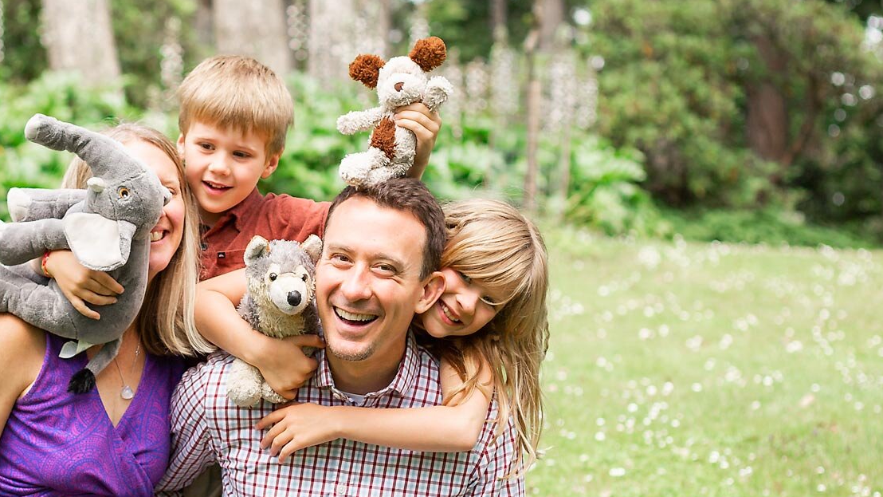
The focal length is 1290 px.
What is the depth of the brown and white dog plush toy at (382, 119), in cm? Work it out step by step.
Endpoints: (367, 53), (367, 186)
Actual size ≈ 30.1 cm
Size in the image = 186 − 53 = 133 px
Distance from the camera = focal length × actual size / size in the image = 1290 × 30.1 / 133 = 291.9 cm
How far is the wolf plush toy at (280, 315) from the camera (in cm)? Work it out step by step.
Endpoints: (282, 239), (258, 406)
Actual size ≈ 38.6 cm
Size in the image = √((282 − 258)² + (406 − 239)²) = 169 px
Distance from the camera = focal length × actual size / size in the image = 1290 × 38.6 / 169 = 294.6 cm
